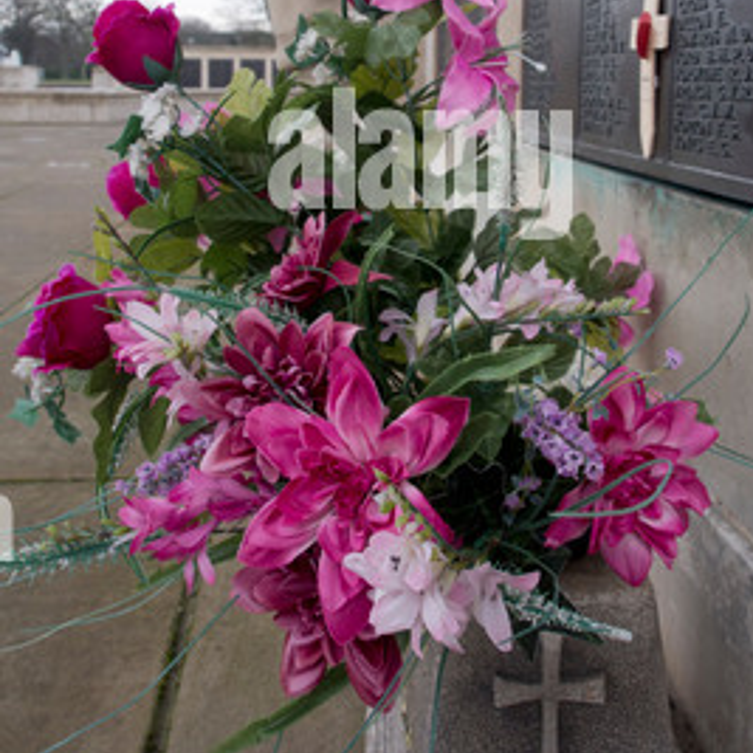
What distance separates the stone pedestal from the camera?
A. 836.8 cm
B. 86.6 cm
C. 392.9 cm
D. 184.5 cm
Answer: B
Give the 3D distance separating the white flower at pixel column 432, row 590 and pixel column 190, row 142.
A. 57.6 cm
B. 32.0 cm
Answer: B
Give me the range from the camera to the white flower at pixel column 432, row 590.
A. 30.2 cm
B. 65.7 cm
Answer: B
